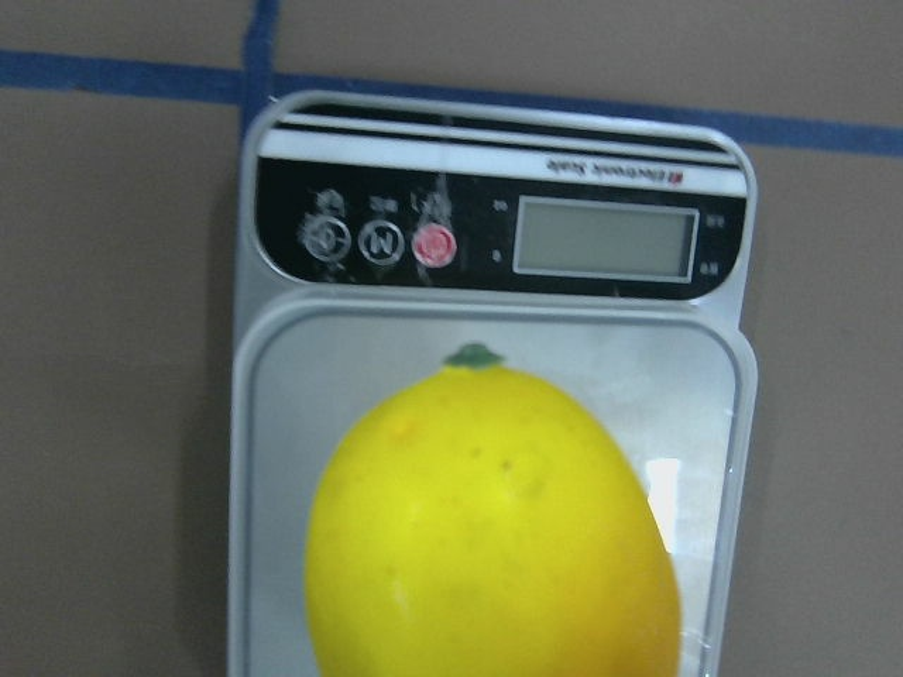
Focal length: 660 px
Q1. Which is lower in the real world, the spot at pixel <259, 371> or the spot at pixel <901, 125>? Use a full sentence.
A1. Of the spot at pixel <259, 371> and the spot at pixel <901, 125>, the spot at pixel <901, 125> is lower.

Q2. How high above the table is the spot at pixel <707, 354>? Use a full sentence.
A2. Relative to the table, the height of the spot at pixel <707, 354> is 1.3 inches.

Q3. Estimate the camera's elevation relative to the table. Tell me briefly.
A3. The camera is 8.1 inches above the table.

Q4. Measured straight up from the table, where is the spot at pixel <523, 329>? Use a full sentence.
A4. Relative to the table, the height of the spot at pixel <523, 329> is 1.3 inches.

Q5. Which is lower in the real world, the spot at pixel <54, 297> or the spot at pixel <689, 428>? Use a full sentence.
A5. Of the spot at pixel <54, 297> and the spot at pixel <689, 428>, the spot at pixel <54, 297> is lower.

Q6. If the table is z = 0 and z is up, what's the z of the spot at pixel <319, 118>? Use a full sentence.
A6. Measured up from the table, the spot at pixel <319, 118> is at 0.8 inches.

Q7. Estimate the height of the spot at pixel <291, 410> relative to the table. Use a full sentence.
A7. Relative to the table, the height of the spot at pixel <291, 410> is 1.3 inches.

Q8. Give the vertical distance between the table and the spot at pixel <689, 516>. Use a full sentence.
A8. Relative to the table, the height of the spot at pixel <689, 516> is 1.3 inches.

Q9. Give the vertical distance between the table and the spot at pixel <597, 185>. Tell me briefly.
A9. The spot at pixel <597, 185> is 0.7 inches above the table.

